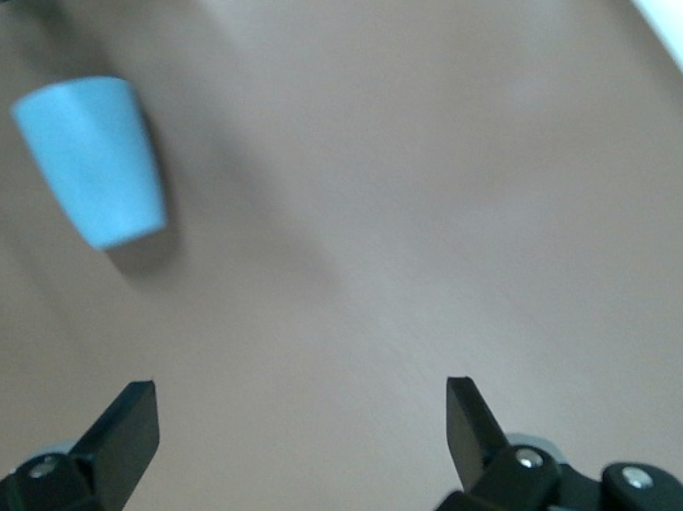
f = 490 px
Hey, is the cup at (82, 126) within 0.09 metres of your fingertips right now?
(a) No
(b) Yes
a
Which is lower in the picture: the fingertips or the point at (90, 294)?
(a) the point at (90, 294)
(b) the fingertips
b
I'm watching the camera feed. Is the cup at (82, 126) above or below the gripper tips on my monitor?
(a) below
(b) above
b
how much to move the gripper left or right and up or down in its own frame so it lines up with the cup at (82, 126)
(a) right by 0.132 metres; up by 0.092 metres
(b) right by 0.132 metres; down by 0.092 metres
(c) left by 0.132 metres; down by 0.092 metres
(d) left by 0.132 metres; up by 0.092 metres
d
